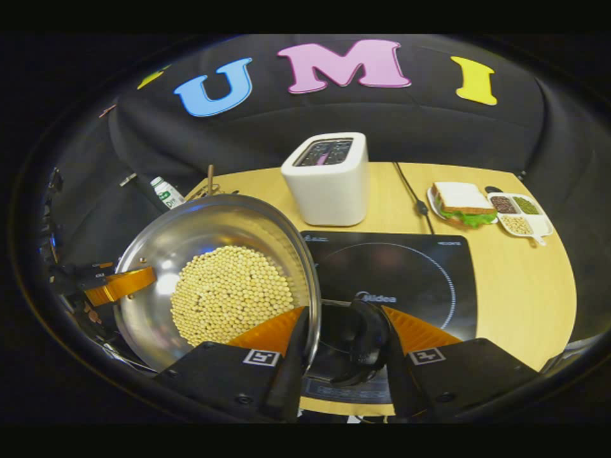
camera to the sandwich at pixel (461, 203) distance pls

0.267 metres.

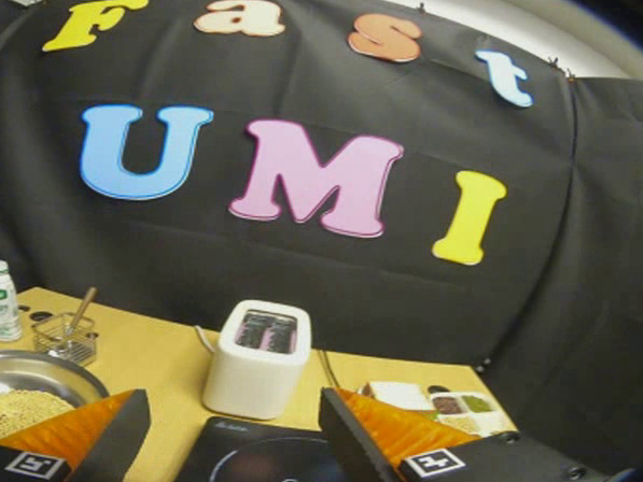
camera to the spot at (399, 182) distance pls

0.779 metres.

